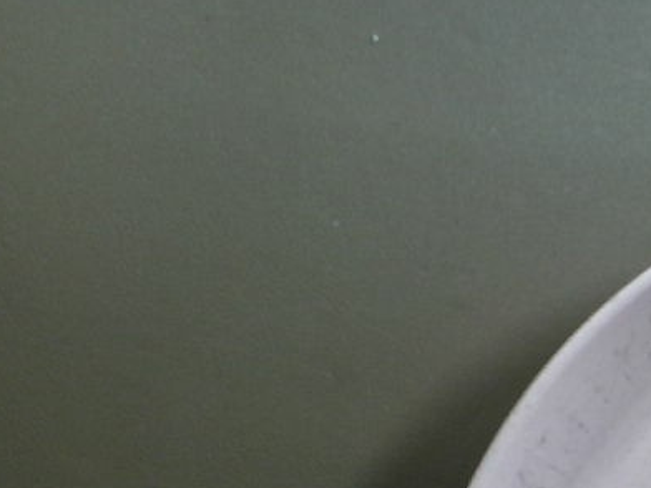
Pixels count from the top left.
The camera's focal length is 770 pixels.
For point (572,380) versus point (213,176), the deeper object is point (213,176).
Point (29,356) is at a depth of 171 millimeters.
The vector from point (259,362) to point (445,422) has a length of 44 millimeters.
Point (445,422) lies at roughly 173 millimeters from the camera.
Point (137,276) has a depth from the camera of 173 millimeters.
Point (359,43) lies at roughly 177 millimeters from the camera.
